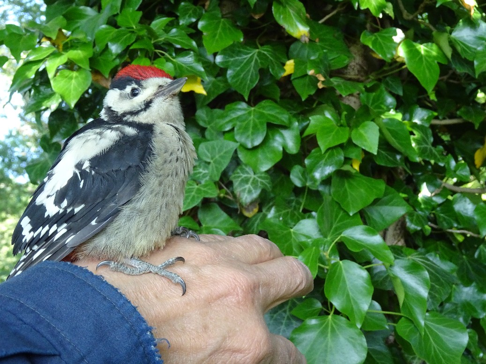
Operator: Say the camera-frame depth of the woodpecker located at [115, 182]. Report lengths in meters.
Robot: 0.371
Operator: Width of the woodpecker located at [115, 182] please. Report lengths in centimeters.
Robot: 8.9
